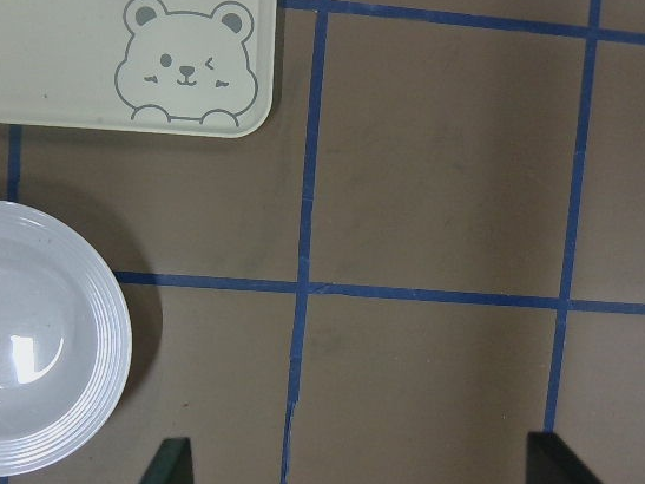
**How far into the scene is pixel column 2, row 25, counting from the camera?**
The photo places pixel column 2, row 25 at a depth of 437 mm.

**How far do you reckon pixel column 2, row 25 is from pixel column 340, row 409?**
Measured point to point, pixel column 2, row 25 and pixel column 340, row 409 are 427 mm apart.

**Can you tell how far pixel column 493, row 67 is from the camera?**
The depth of pixel column 493, row 67 is 478 mm.

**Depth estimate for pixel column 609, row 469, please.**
The photo places pixel column 609, row 469 at a depth of 519 mm.

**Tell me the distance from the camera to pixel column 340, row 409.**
Seen from the camera, pixel column 340, row 409 lies at a depth of 491 mm.

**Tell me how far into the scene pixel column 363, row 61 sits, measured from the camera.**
The depth of pixel column 363, row 61 is 468 mm.

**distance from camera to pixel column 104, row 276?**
Seen from the camera, pixel column 104, row 276 lies at a depth of 431 mm.

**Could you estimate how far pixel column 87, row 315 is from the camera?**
The distance from the camera to pixel column 87, row 315 is 443 mm.

